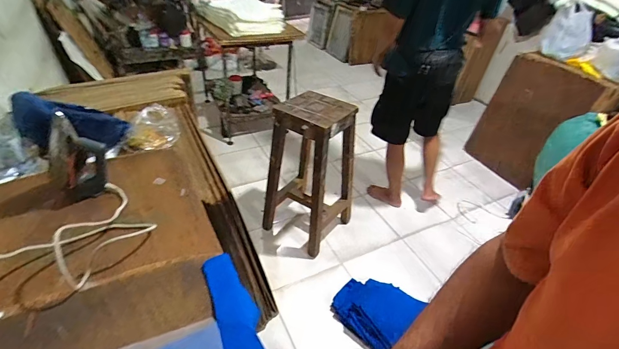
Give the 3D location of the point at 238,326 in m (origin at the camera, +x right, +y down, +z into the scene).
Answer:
(-0.133, 0.287, 0.613)

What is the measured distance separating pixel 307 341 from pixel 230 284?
0.882m

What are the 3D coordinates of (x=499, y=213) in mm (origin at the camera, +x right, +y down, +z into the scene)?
(1250, 255, 2134)

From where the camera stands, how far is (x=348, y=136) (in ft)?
4.994

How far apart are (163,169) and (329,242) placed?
1076mm

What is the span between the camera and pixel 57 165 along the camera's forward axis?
2.533 feet

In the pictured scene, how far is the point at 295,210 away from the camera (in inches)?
78.87

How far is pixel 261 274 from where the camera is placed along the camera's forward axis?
1243 mm

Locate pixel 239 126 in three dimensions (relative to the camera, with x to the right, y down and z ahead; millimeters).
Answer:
(-558, -383, 2601)

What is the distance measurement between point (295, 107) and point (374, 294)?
2.968 ft

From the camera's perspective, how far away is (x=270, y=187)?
175.6cm

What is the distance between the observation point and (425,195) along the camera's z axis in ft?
6.841

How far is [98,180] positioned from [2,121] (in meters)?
0.301

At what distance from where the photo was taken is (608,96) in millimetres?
1838

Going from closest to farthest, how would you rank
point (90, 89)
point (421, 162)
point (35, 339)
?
point (35, 339)
point (90, 89)
point (421, 162)

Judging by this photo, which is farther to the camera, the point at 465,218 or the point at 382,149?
the point at 382,149

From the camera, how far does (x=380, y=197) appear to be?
6.969 ft

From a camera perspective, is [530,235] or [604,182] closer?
[604,182]

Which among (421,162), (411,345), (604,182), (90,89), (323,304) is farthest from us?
(421,162)

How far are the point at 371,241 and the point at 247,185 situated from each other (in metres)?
0.839

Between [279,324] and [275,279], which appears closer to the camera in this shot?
[279,324]

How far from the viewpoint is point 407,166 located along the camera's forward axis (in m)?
2.375

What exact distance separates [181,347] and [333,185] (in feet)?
5.196
